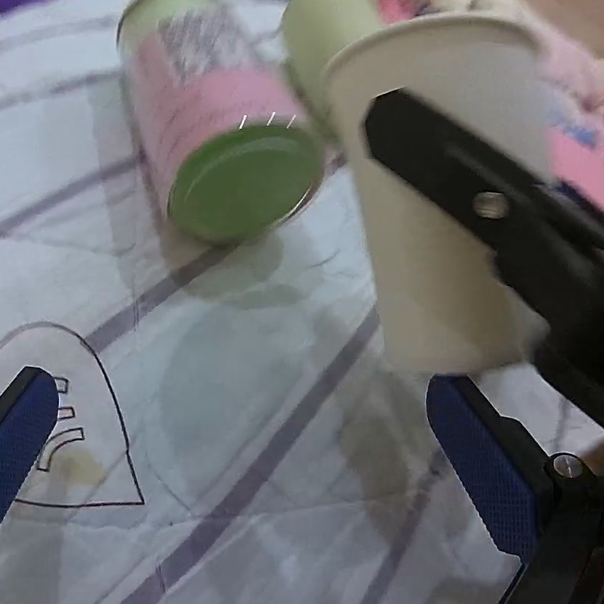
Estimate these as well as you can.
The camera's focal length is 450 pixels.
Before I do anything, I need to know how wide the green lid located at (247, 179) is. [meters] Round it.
My estimate is 0.06 m.
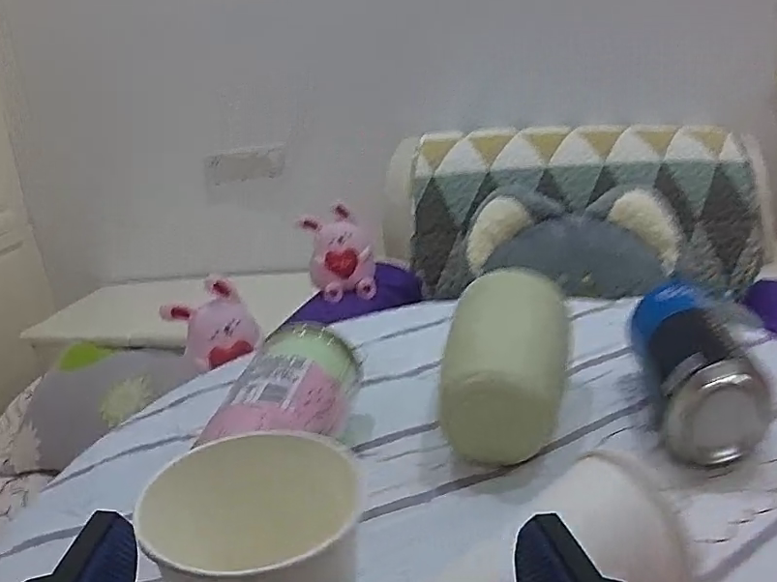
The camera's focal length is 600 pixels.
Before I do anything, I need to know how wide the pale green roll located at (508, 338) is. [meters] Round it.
My estimate is 0.07 m.
